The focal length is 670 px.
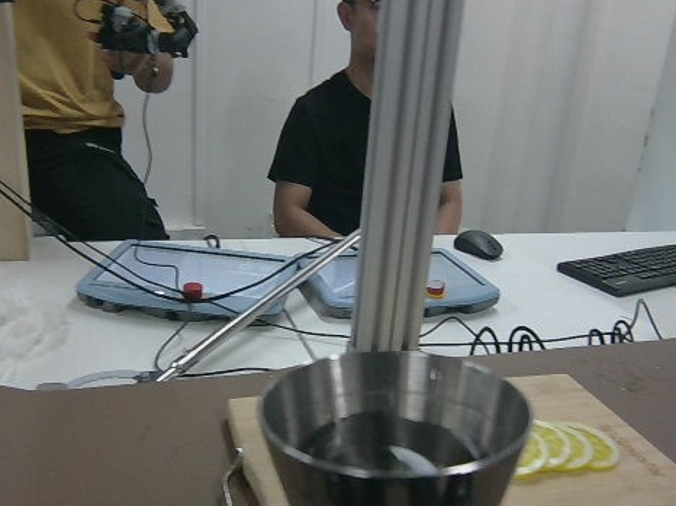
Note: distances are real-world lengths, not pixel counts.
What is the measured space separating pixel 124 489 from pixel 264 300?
1.575 feet

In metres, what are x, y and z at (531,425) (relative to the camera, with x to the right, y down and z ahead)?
(0.033, 0.029, 0.114)

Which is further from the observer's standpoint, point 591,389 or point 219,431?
point 591,389

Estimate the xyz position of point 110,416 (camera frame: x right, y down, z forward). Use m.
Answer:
(-0.182, 0.132, 0.537)

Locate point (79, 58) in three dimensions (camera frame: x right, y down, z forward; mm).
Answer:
(-560, -420, 1473)

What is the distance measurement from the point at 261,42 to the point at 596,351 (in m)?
1.946

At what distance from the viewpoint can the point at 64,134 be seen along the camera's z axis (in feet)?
4.763

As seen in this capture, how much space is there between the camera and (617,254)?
1.396 meters

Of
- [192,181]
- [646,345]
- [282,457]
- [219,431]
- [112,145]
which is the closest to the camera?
[282,457]

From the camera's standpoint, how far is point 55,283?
1.023 meters

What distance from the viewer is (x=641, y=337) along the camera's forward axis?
3.439 ft

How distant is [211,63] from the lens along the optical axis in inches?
93.07

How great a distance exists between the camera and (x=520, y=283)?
1.213 meters

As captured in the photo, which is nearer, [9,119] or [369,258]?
[369,258]

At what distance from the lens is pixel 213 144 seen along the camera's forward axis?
2.456 m

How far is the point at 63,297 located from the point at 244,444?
1.949 ft

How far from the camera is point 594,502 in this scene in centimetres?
46.6

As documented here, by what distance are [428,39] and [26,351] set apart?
0.603 m

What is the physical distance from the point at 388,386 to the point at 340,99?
1588 mm

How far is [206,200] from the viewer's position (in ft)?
8.247

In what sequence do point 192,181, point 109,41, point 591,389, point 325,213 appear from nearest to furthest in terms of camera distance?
point 591,389 → point 109,41 → point 325,213 → point 192,181

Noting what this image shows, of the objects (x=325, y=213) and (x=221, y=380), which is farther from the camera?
(x=325, y=213)
